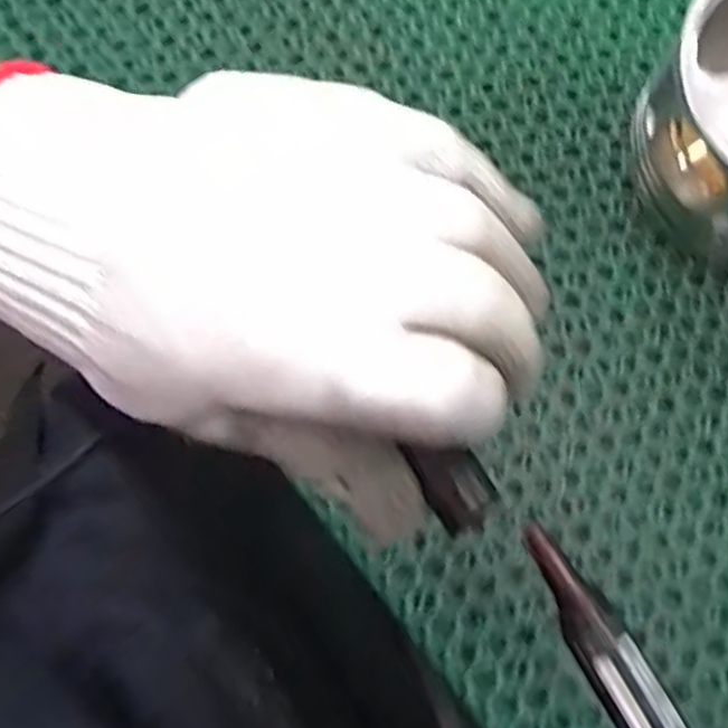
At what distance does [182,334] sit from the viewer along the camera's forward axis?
17.1 centimetres

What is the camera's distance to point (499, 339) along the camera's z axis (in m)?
0.186

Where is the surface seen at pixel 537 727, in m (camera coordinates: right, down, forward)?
(0.069, 0.130, 0.321)

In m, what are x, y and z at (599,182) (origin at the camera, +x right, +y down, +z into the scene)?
(0.113, -0.086, 0.350)

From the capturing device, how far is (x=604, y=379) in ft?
1.109

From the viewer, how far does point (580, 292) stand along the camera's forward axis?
344mm

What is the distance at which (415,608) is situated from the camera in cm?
33.2

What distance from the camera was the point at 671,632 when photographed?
32.0 cm

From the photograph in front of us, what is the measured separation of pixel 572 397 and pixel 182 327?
21.1 centimetres

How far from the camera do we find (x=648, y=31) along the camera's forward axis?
14.19 inches

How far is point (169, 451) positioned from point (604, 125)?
31.6cm

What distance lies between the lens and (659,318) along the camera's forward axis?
1.110 ft

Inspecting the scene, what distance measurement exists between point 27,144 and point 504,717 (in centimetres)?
26.1

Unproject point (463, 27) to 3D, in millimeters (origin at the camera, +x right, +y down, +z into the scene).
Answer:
(51, -171, 368)

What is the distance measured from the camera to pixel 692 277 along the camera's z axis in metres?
0.340
